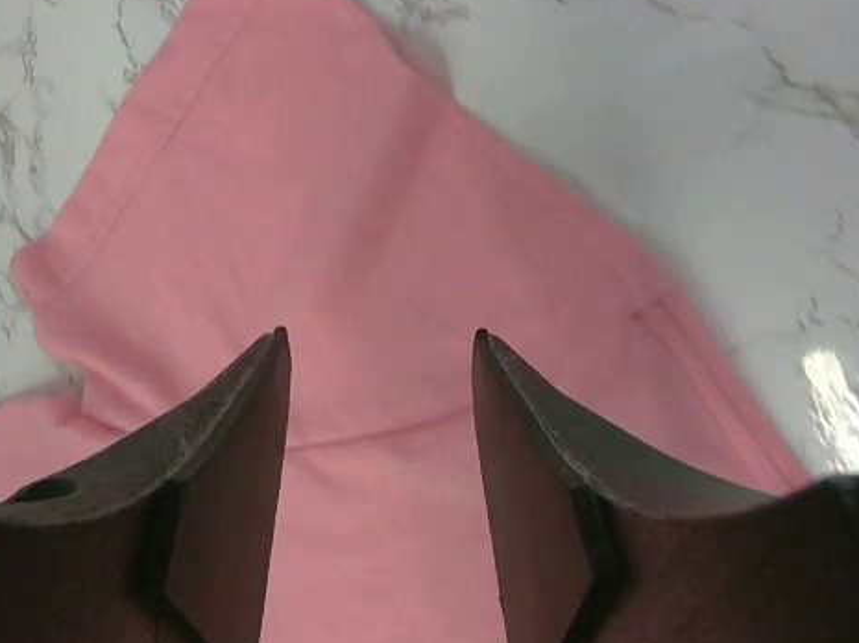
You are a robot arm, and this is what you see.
Does the pink cloth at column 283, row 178 lie left or right of the jaws? -> left
How far must the end effector move forward until its tips are level with the pink cloth? Use inches. Leave out the unit. -> 3.6
